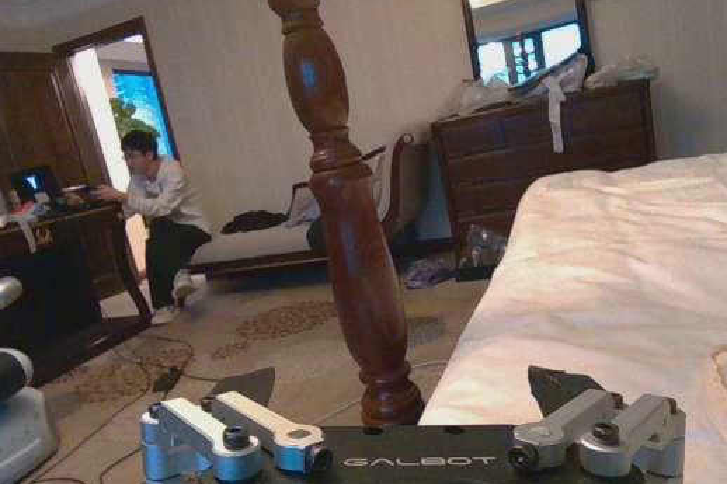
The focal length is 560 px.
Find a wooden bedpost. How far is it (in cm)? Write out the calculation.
Location: (343, 188)
Endpoints: (310, 170), (362, 157)
Size in pixels = √((362 - 310)² + (170 - 157)²) = 54 px
True size ≈ 7.3 cm
Depth = focal length · true size / size in pixels = 560 · 7.3 / 54 = 75.7 cm
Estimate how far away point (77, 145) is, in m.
4.503
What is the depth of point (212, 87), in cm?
412.5
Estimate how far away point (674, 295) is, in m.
0.649
